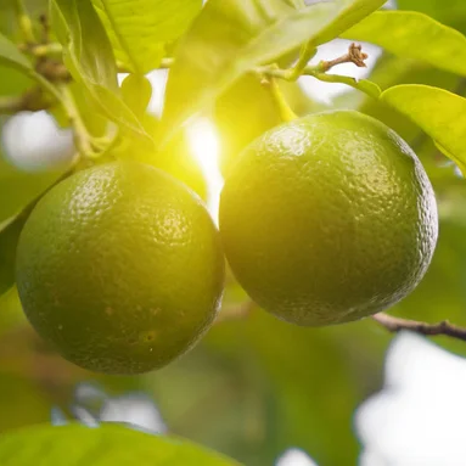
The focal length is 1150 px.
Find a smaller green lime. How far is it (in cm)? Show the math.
Location: (121, 269)
Edge pixels: (101, 164), (140, 371)
Size in pixels = √((140 − 101)² + (371 − 164)²) = 211 px
Real size ≈ 6.1 cm
Depth = focal length × real size ÷ size in pixels = 1150 × 6.1 ÷ 211 = 33.2 cm
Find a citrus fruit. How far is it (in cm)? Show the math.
Location: (329, 218)
Edge pixels: (226, 252), (431, 186)
Size in pixels = √((431 − 226)² + (252 − 186)²) = 215 px
Real size ≈ 6.2 cm
Depth = focal length × real size ÷ size in pixels = 1150 × 6.2 ÷ 215 = 33.2 cm
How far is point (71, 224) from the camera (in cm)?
33.0
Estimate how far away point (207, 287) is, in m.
0.337
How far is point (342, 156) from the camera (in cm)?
33.1
